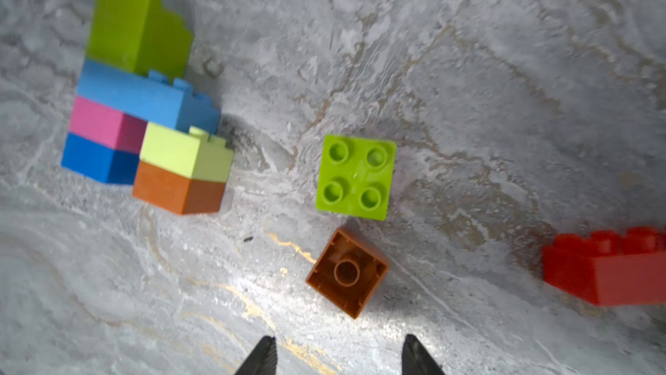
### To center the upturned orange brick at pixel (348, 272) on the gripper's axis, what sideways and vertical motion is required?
3 mm to the right / 3 mm up

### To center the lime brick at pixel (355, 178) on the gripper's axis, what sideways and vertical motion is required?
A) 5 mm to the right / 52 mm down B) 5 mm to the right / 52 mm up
B) 5 mm to the right / 52 mm up

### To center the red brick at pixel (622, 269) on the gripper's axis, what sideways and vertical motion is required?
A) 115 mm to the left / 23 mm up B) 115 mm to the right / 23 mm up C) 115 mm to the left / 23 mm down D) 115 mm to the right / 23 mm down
B) 115 mm to the right / 23 mm up

